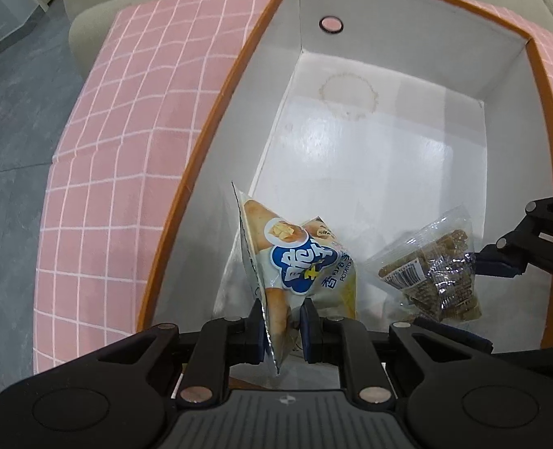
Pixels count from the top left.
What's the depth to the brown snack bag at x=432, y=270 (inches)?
6.2 in
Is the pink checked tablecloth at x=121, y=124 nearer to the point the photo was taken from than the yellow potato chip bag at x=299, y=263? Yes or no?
no
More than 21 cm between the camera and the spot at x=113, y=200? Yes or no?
yes
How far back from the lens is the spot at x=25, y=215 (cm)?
76.4 cm
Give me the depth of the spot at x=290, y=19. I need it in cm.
21.8 cm
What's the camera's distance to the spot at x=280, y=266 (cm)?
13.0 cm
